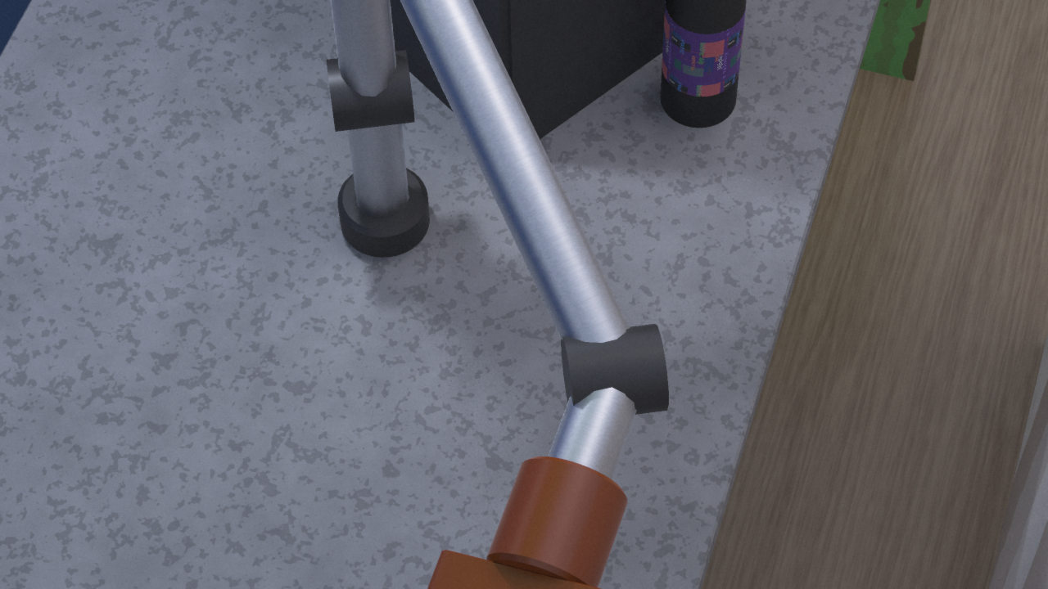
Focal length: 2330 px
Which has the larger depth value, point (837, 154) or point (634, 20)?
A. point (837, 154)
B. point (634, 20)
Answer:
A.
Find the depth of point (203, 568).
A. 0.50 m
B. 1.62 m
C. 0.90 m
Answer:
B.
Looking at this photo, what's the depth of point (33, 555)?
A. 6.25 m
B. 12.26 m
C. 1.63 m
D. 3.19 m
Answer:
C.
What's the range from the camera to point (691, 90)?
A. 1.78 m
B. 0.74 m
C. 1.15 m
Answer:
A.
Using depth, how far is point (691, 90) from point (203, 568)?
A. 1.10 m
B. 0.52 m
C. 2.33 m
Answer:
B.
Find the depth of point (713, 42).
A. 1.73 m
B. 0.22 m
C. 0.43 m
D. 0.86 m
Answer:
A.
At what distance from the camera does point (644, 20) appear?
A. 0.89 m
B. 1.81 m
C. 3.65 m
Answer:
B.
